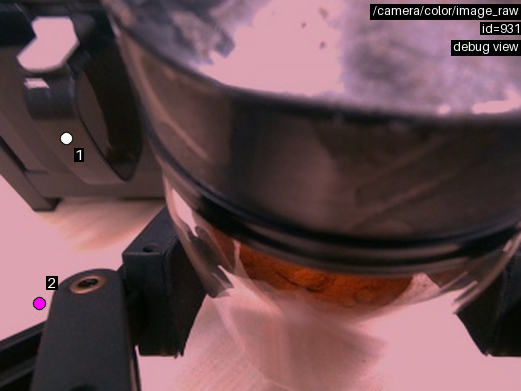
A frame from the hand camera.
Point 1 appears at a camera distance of one hundred eight millimetres.
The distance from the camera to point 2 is one hundred fifty-three millimetres.
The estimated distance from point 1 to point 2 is eighty-four millimetres.
